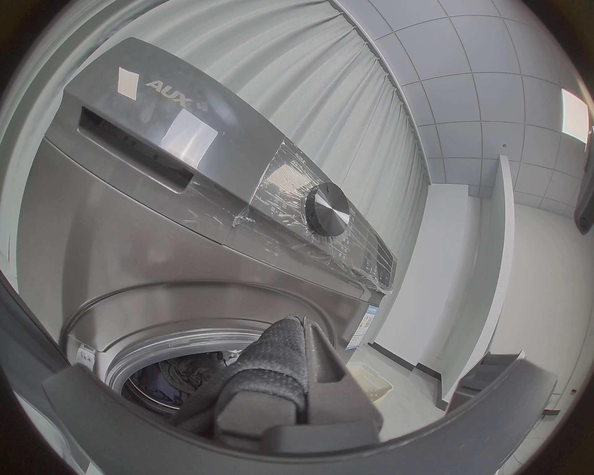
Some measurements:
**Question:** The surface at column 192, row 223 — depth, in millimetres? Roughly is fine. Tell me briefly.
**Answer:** Somewhere near 111mm.

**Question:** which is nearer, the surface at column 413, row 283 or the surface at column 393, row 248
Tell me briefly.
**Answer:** It's the surface at column 393, row 248.

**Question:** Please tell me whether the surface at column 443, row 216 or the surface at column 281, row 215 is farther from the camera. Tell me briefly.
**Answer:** The surface at column 443, row 216 is more distant.

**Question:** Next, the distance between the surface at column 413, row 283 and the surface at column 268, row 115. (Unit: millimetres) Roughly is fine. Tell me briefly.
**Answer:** My estimate is 2526mm.

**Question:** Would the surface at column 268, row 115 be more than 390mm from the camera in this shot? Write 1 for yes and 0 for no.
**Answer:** 1

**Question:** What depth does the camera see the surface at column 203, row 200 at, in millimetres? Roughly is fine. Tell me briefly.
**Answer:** That's 111mm.

